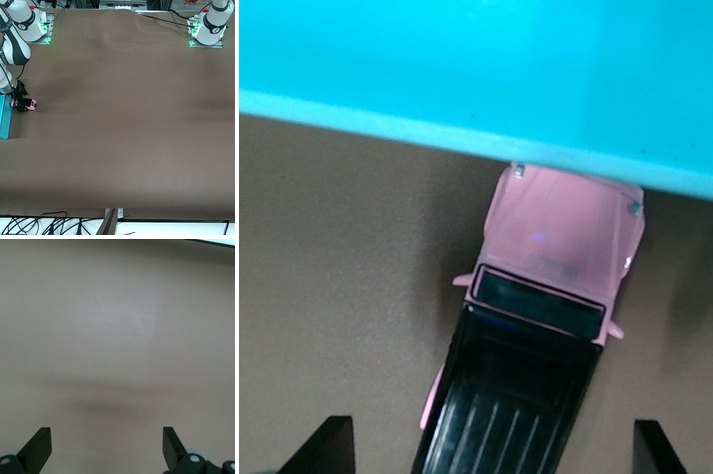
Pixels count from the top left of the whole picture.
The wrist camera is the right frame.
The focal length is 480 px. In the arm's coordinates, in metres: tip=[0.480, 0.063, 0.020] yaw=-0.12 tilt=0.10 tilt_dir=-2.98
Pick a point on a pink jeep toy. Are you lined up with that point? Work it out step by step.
Pink jeep toy: at (527, 359)
Spot straight below the gripper: (497, 428)
Offset right in the picture ≈ 0.011 m
Offset up in the picture ≈ 0.026 m
Picture right, in the arm's axes = (cos(yaw), sin(yaw)) = (cos(-0.12), sin(-0.12)) = (0.993, -0.120)
Picture up, in the arm's axes = (-sin(yaw), cos(yaw)) = (0.120, 0.993)
Move = offset right × picture right + offset up × picture up = 0.011 × (0.993, -0.120) + 0.026 × (0.120, 0.993) = (0.014, 0.024) m
New position = tip + move = (0.480, 0.063) + (0.014, 0.024) = (0.494, 0.087) m
Distance to move = √(0.014² + 0.024²) = 0.028 m
Lined up (within 0.02 m)? 0.028 ≥ 0.02, so no
